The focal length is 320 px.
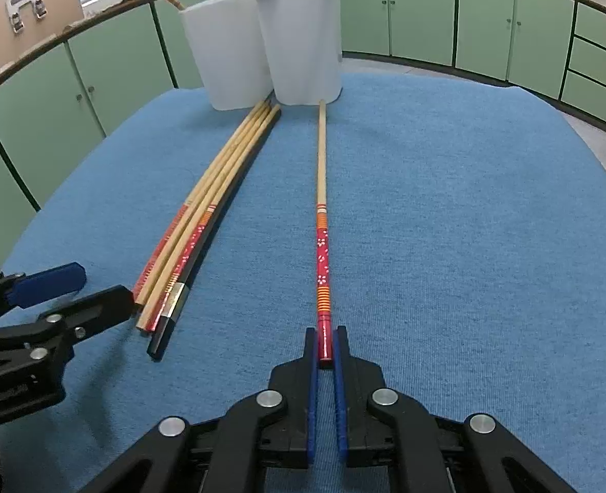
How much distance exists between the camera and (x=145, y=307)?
0.15 meters

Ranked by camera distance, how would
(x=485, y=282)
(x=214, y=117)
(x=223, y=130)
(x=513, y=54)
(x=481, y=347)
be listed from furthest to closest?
(x=513, y=54) > (x=214, y=117) > (x=223, y=130) > (x=485, y=282) > (x=481, y=347)

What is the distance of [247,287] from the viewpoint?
0.505 feet

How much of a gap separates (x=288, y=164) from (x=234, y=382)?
0.502 ft

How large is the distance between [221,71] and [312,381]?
291 mm

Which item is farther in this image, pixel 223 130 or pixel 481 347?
pixel 223 130

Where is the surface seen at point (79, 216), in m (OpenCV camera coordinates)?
(-0.205, -0.028, 0.234)

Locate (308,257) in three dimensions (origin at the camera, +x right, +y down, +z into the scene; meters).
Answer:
(0.003, 0.006, 0.161)

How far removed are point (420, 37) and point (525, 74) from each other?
28.61 inches

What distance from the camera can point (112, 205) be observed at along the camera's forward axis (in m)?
0.23

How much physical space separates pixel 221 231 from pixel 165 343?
0.246 feet

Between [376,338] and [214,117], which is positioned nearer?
[376,338]

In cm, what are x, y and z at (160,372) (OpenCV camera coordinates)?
(-6.8, 5.8, 12.8)

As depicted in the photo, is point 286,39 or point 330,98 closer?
point 286,39

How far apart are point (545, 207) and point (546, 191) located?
2.0cm

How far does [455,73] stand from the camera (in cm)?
167.2

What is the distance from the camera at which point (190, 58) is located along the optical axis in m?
1.29

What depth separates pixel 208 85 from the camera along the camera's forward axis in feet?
0.94

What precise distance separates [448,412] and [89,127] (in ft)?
4.94

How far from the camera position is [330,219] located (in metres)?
0.18

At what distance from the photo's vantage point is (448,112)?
0.825ft

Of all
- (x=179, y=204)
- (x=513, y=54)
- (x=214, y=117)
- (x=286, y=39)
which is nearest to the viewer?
(x=179, y=204)

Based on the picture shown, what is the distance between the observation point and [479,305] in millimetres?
125
